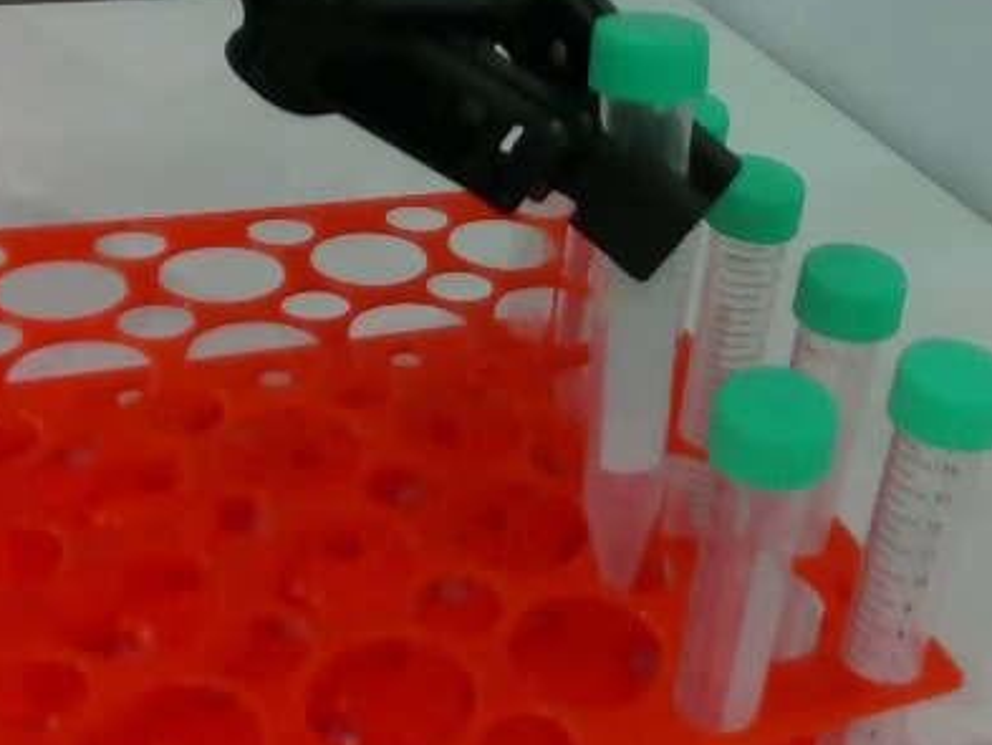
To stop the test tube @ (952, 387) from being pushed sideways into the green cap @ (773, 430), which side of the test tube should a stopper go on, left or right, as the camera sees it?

Left

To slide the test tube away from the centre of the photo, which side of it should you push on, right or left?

Left

